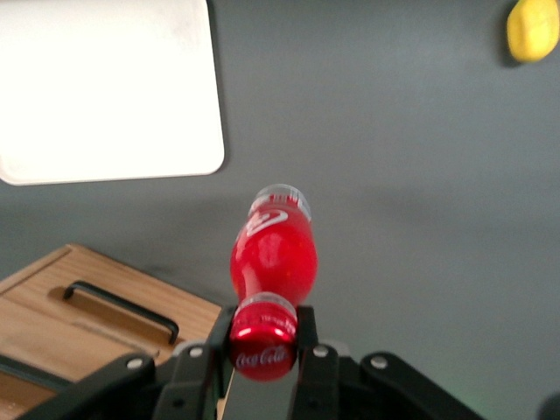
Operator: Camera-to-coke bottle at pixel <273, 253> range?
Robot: Around 6.8 inches
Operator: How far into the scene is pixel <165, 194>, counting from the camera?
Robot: Around 21.7 inches
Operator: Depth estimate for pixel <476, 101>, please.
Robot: Around 19.5 inches
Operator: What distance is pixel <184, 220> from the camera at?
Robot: Around 22.2 inches
